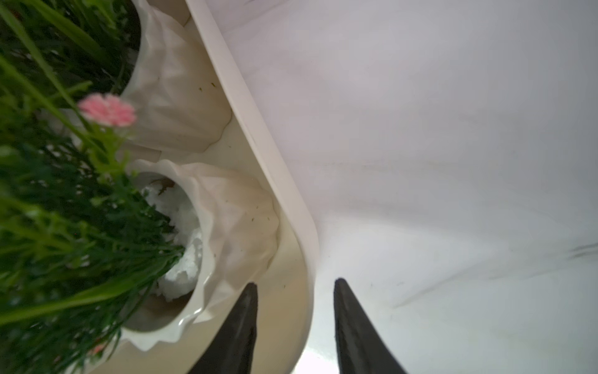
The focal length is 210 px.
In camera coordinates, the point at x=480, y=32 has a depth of 14.4 centimeters.
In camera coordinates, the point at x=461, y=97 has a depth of 14.4 centimeters.
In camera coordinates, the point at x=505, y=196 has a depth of 13.3 centimeters.
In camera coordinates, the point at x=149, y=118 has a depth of 13.0 centimeters.
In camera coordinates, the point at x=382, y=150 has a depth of 15.4 centimeters.
